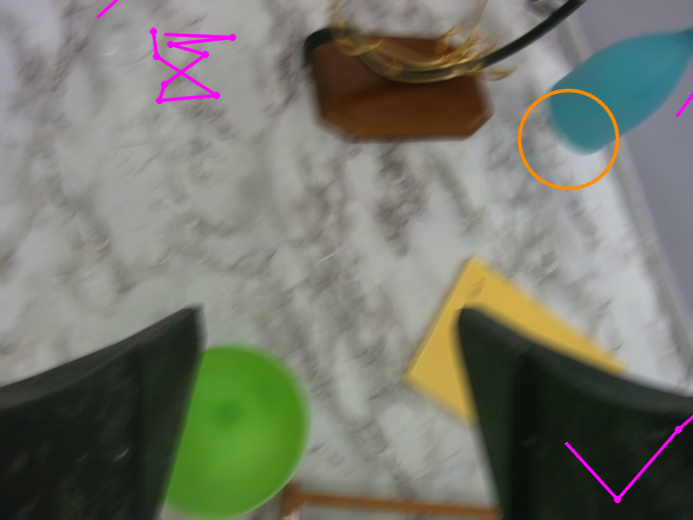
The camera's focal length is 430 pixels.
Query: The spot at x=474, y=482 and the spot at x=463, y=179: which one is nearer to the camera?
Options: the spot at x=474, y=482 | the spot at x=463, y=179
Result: the spot at x=474, y=482
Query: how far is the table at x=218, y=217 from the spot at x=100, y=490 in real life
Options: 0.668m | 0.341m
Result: 0.341m
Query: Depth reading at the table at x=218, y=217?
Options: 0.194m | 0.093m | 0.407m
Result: 0.407m
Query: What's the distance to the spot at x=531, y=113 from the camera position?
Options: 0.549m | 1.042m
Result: 0.549m
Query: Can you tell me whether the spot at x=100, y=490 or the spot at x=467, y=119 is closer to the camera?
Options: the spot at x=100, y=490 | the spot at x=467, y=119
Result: the spot at x=100, y=490
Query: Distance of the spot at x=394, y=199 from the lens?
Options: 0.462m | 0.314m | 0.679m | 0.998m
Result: 0.462m
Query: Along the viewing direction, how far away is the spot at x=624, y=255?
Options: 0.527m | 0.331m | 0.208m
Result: 0.527m
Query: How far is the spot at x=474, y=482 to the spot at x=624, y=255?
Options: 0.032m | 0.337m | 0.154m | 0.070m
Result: 0.337m
